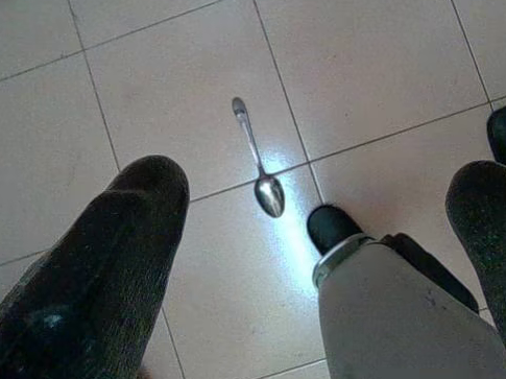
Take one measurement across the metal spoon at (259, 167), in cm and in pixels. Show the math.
True span ≈ 19.6 cm
Edges: (232, 100), (279, 217)
Apparent span = √((279 − 232)² + (217 − 100)²) = 126 px
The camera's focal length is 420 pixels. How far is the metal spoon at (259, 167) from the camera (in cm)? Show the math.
Distance from the camera = focal length × true span / apparent span = 420 × 19.6 / 126 = 65.3 cm
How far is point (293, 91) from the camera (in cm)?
65.1
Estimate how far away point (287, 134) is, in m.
0.65
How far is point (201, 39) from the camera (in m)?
0.66
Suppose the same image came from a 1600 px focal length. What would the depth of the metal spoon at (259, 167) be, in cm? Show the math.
Distance from the camera = focal length × true span / apparent span = 1600 × 19.6 / 126 = 248.9 cm
